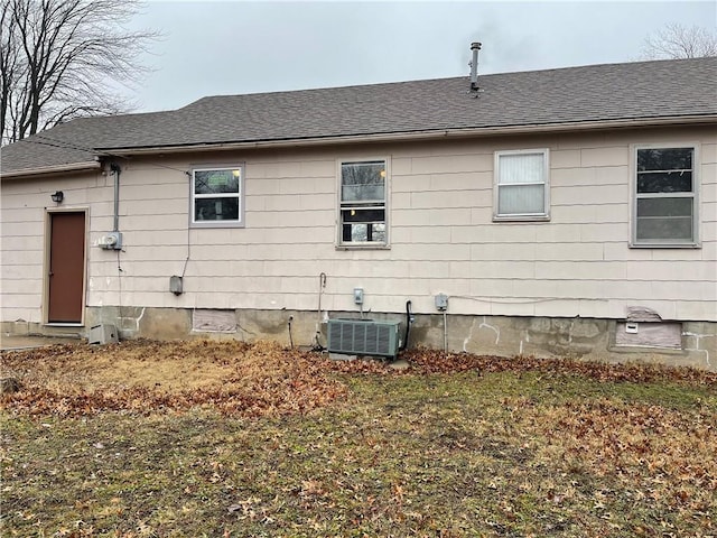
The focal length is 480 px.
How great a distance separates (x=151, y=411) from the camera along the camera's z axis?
452 cm

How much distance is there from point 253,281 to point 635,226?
229 inches

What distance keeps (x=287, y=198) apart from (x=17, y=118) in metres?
18.9

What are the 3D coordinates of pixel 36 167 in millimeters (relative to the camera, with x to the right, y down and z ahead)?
(-6034, -1899, 8914)

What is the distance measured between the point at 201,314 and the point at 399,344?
11.7 feet

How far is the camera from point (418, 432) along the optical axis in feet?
13.1

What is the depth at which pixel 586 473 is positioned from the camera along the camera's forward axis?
3189mm

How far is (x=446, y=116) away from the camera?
24.8 ft

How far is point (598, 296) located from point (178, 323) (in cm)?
674

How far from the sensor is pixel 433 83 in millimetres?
9430

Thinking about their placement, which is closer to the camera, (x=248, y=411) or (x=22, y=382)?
(x=248, y=411)

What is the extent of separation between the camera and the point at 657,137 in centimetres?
654

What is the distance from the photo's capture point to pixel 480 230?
7.15 m

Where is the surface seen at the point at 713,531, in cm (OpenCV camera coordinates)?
(184, 137, 247)

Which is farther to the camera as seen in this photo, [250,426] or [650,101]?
[650,101]

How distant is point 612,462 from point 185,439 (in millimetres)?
3197

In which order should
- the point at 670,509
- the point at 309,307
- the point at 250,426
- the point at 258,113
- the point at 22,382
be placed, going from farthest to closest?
the point at 258,113
the point at 309,307
the point at 22,382
the point at 250,426
the point at 670,509

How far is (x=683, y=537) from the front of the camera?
2434 mm

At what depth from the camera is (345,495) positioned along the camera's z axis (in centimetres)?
284

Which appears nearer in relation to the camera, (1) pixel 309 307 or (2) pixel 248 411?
(2) pixel 248 411

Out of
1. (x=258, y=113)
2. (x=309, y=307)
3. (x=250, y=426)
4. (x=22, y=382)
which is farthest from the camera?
(x=258, y=113)

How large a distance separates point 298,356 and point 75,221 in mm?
5254

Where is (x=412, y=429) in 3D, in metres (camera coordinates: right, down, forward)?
(0.46, 1.37, 4.05)
